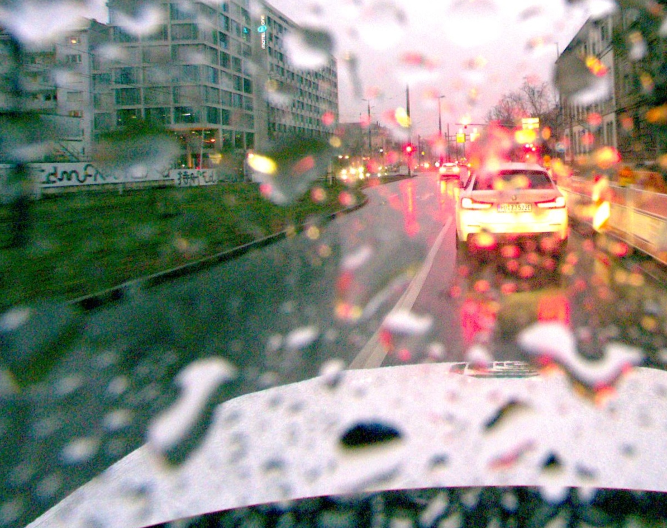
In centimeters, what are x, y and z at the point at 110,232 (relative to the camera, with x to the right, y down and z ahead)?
(-558, -99, 1676)

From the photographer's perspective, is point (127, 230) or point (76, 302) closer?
point (76, 302)

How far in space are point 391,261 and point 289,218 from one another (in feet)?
24.3

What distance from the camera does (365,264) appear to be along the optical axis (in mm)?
8486

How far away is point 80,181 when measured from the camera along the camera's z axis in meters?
57.3

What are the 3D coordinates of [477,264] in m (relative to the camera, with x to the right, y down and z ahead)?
(2.07, 0.04, 7.65)

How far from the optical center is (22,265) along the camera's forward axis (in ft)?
36.5

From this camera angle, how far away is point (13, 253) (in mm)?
14256

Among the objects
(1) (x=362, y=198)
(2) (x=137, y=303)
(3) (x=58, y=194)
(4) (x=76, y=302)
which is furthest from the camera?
(3) (x=58, y=194)

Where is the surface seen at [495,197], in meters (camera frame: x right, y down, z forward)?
(2.31, -0.89, 7.53)

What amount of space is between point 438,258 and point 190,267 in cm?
358

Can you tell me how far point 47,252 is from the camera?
42.8 feet

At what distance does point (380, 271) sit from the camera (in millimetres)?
7729

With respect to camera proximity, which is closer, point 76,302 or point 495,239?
point 76,302

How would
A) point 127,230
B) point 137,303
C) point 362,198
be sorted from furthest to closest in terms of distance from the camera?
1. point 362,198
2. point 127,230
3. point 137,303

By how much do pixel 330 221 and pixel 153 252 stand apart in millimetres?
5251

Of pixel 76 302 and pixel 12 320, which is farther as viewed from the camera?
pixel 76 302

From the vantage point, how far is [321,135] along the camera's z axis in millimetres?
38010

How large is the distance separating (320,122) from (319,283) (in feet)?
105

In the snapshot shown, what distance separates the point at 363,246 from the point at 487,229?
3.01 metres

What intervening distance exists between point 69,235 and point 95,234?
68 centimetres

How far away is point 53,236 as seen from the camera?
1744 centimetres

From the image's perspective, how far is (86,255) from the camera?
11.9 metres
